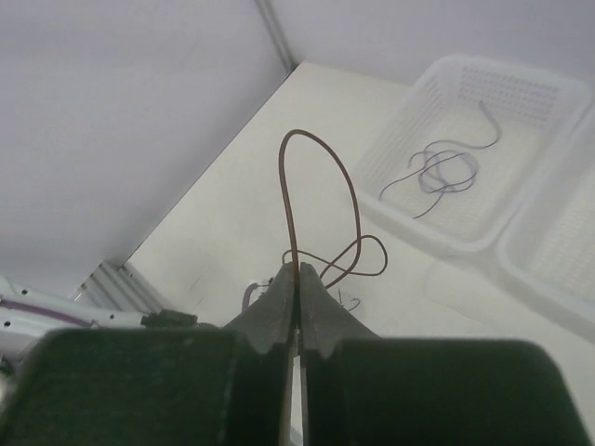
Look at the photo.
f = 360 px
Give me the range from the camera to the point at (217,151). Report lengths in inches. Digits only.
40.0
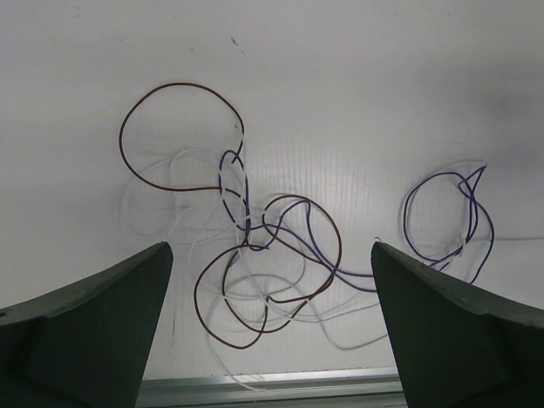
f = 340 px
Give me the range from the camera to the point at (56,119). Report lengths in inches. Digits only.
9.9
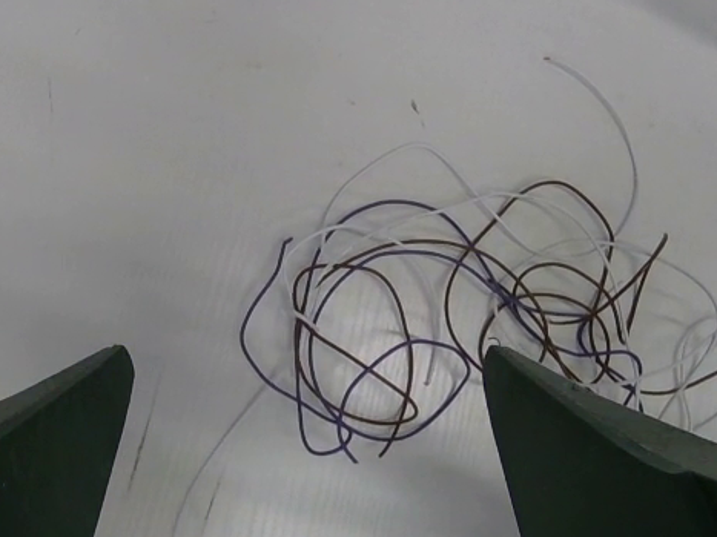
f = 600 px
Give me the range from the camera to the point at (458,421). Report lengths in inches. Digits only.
12.4
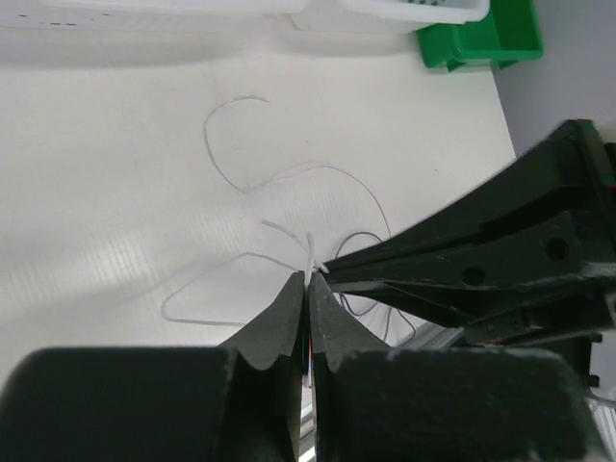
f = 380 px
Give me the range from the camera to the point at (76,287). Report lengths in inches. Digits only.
11.3
